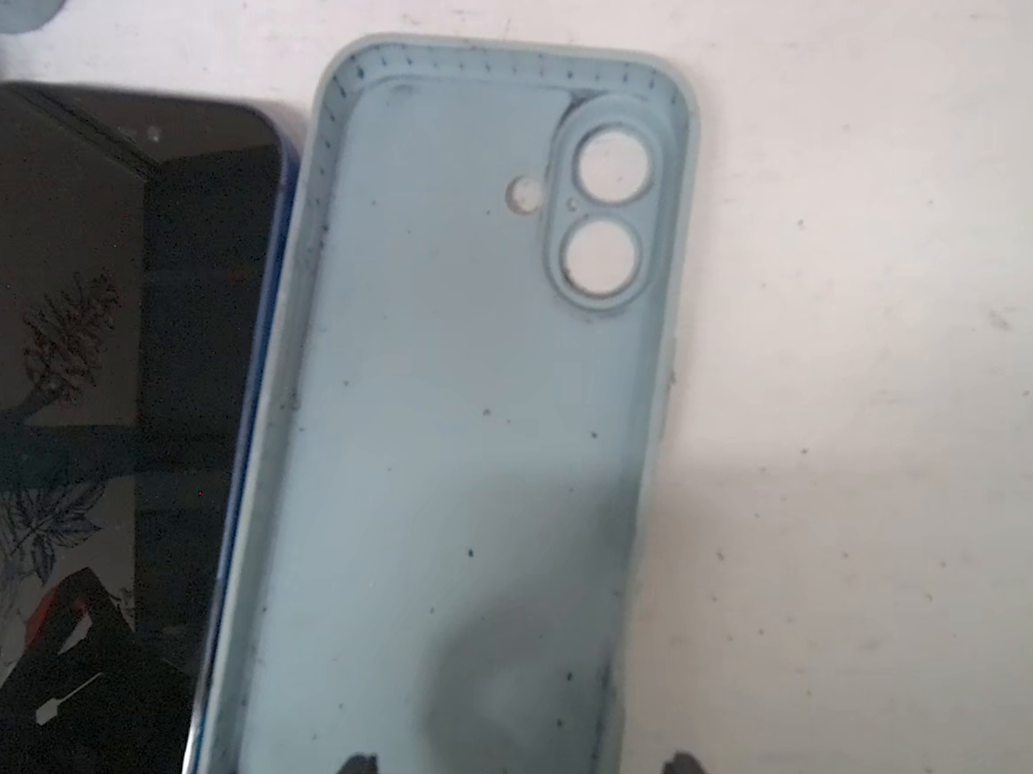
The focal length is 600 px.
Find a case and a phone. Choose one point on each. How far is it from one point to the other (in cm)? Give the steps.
Case: at (463, 397), depth: about 11.9 cm
Phone: at (103, 283), depth: about 12.1 cm
Difference in the image plane: about 7.6 cm
Depth difference = 12.1 - 11.9 = 0.2 cm
Total distance = sqrt(difference in the image plane^2 + depth difference^2) = sqrt(7.6^2 + 0.2^2) = 7.6 cm
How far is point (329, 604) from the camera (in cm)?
11.7
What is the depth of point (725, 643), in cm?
11.2
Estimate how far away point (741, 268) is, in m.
0.12
